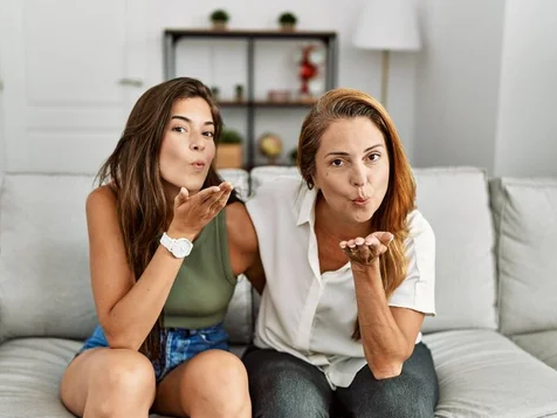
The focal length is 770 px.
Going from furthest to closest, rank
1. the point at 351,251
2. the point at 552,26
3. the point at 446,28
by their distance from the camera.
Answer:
the point at 446,28
the point at 552,26
the point at 351,251

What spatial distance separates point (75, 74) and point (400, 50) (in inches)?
78.0

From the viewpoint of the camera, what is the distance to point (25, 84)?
4.54 meters

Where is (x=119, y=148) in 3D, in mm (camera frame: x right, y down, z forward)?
(-340, -130, 1642)

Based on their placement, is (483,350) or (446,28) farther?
(446,28)

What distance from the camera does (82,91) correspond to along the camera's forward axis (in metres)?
4.56

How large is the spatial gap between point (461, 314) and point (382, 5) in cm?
257

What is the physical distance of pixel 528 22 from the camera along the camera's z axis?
3.17 metres

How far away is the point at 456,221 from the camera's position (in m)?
2.05

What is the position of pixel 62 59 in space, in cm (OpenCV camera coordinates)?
(-127, -88, 453)

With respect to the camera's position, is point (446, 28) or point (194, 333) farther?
point (446, 28)

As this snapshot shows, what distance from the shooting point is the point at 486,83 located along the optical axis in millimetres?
3429

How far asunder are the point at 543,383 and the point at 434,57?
2896mm

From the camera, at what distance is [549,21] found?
3126 millimetres

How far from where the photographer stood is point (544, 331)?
211 cm

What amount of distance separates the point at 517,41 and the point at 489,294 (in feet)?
4.95

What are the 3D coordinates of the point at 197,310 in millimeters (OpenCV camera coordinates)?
(-174, 218, 1639)

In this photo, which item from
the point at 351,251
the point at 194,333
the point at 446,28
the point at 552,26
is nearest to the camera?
the point at 351,251

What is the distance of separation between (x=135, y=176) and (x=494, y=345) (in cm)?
100

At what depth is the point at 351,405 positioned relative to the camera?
5.13 feet

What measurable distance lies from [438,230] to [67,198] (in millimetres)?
985

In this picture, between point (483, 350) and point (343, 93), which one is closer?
point (343, 93)

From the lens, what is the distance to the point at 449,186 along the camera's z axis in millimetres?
2083
